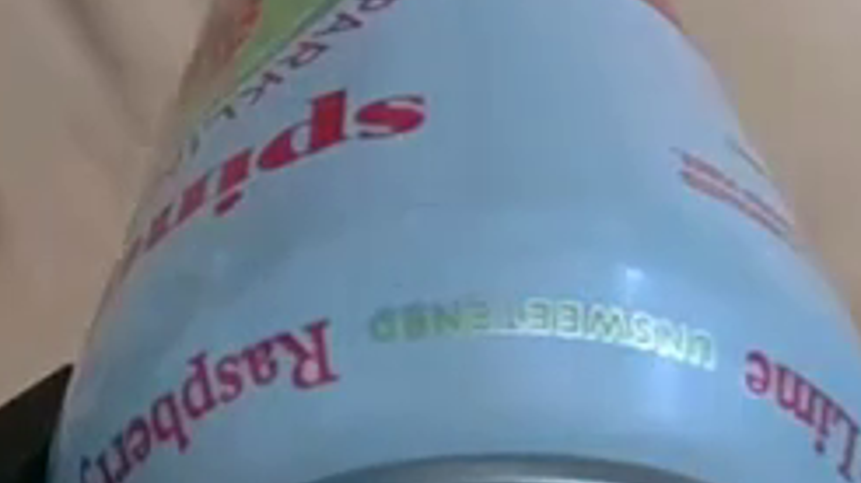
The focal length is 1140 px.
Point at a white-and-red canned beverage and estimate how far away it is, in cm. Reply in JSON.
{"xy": [481, 463], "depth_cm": 6.4}
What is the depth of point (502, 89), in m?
0.088
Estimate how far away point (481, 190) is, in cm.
7.6
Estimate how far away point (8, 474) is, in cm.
8.0
